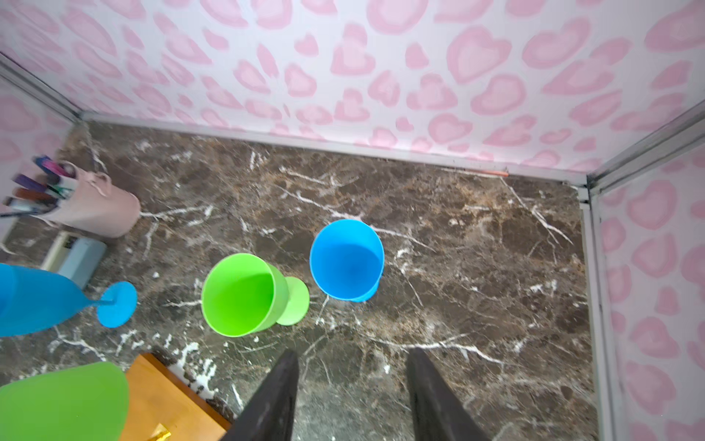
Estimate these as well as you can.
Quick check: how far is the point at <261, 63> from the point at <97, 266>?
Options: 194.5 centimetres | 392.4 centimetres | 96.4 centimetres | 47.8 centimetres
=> 47.8 centimetres
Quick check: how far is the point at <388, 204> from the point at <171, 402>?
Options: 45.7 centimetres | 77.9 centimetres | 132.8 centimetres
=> 45.7 centimetres
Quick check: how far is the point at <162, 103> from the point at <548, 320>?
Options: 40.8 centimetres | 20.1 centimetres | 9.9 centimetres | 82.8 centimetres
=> 82.8 centimetres
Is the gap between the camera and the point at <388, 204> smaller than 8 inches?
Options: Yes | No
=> No
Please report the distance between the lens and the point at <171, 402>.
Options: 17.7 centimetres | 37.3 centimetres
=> 37.3 centimetres
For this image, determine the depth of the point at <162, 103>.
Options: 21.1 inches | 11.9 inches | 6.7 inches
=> 21.1 inches
